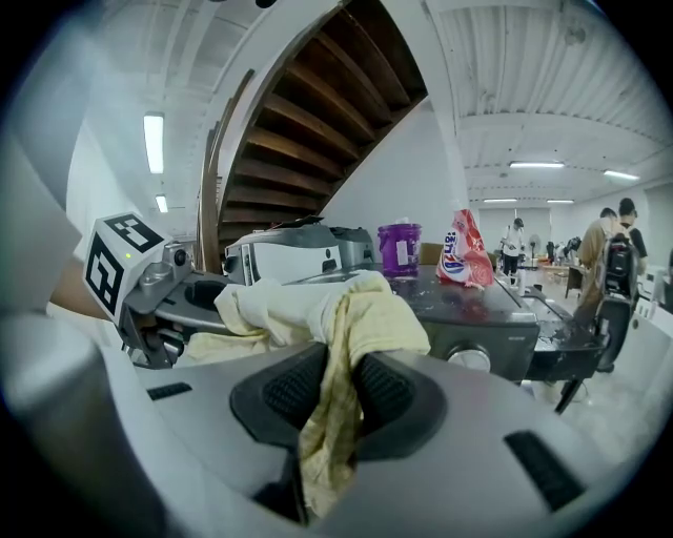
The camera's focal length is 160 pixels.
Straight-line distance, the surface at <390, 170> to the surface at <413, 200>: 41 centimeters.
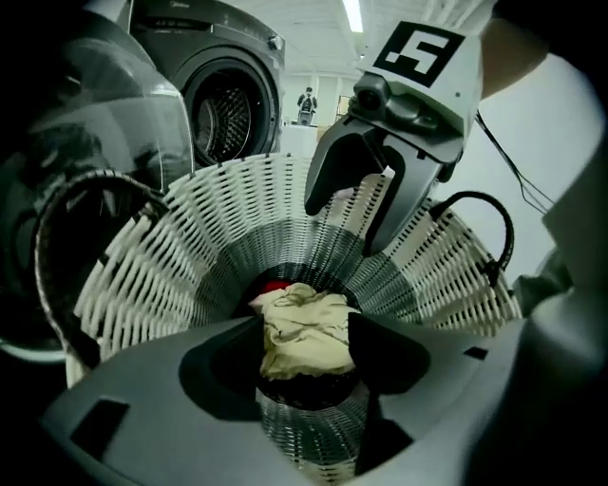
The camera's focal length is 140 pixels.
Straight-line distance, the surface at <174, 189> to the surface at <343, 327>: 36 centimeters.
